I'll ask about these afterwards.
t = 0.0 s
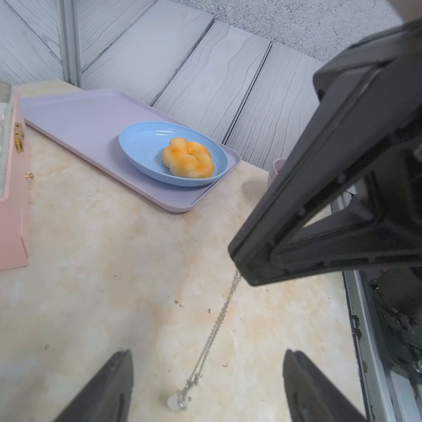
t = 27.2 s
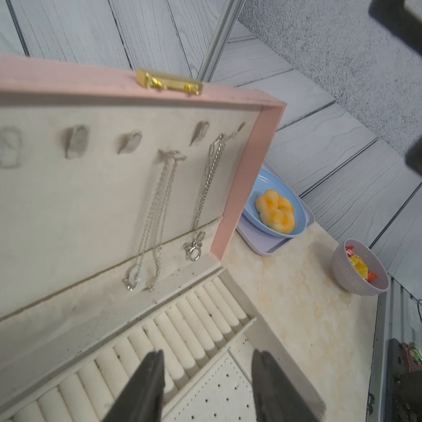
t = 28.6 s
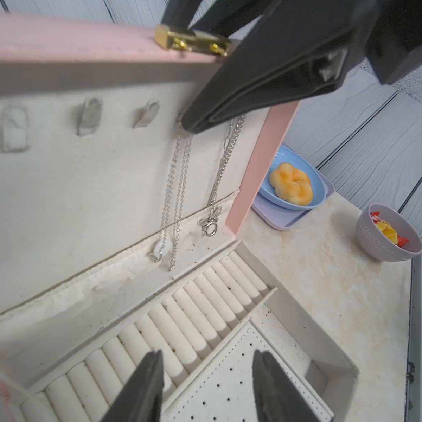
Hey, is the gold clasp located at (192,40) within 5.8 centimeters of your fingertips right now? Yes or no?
no

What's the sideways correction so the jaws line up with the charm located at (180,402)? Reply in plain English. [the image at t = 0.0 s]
The left/right displacement of the charm located at (180,402) relative to the tool tip is 1.7 centimeters to the left.

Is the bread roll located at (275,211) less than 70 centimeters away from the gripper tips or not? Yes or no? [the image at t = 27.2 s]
yes

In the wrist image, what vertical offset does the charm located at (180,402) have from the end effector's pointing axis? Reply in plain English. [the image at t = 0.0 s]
According to the wrist camera, the charm located at (180,402) sits relative to the claw's center line at 11.1 centimeters down.

